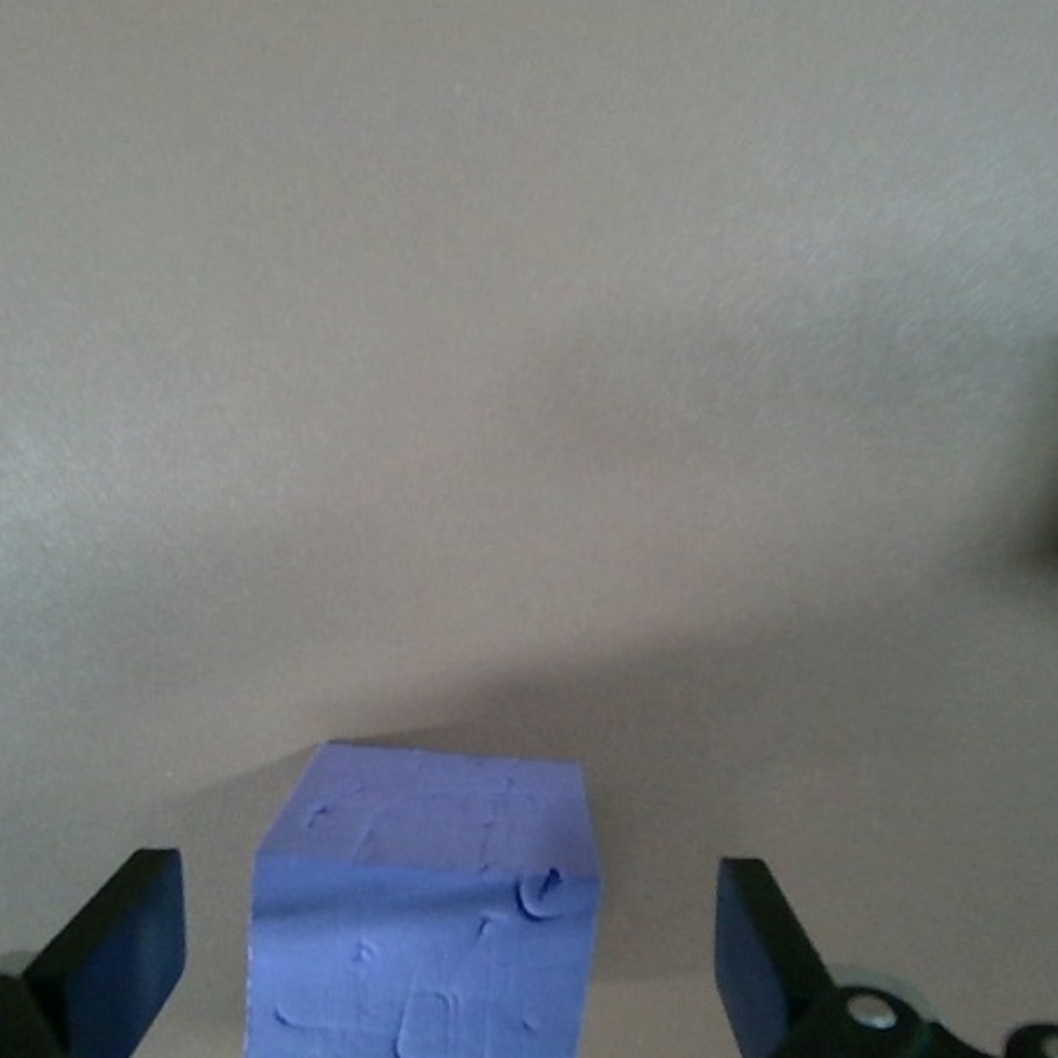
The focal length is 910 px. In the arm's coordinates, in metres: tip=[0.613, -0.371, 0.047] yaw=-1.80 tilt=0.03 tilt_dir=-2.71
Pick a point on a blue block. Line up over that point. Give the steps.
Blue block: at (424, 890)
Where the gripper would land: (451, 903)
Gap right in the image ≈ -0.005 m
Gap up in the image ≈ 0.006 m
Image right, in the arm's axes = (cos(yaw), sin(yaw)) = (cos(-1.80), sin(-1.80)) = (-0.227, -0.974)
Image up, in the arm's axes = (-sin(yaw), cos(yaw)) = (0.974, -0.227)
Move = gap right · image right + gap up · image up = -0.005 · (-0.227, -0.974) + 0.006 · (0.974, -0.227) = (0.007, 0.004) m
Goal = tip + move = (0.613, -0.371) + (0.007, 0.004) = (0.620, -0.367) m
Distance to move = √(0.007² + 0.004²) = 0.008 m
Lined up before the move (within 0.02 m)? 0.008 < 0.02, so yes
